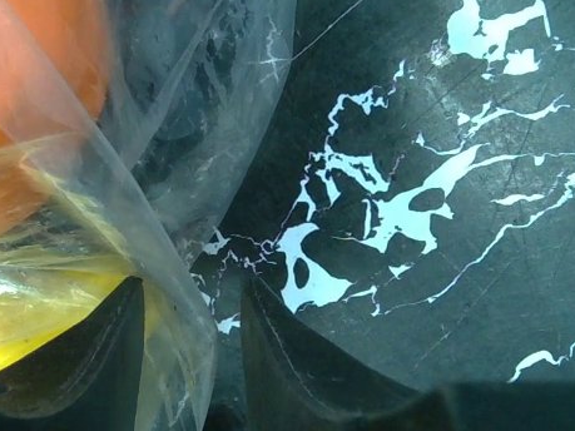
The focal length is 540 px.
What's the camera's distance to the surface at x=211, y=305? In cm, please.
Approx. 17.9 centimeters
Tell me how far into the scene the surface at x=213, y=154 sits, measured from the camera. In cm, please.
Approx. 16.3 centimeters
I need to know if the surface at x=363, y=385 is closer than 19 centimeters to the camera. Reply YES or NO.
YES
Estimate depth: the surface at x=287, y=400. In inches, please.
Approx. 3.3 inches
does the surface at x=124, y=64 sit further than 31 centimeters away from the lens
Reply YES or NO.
NO
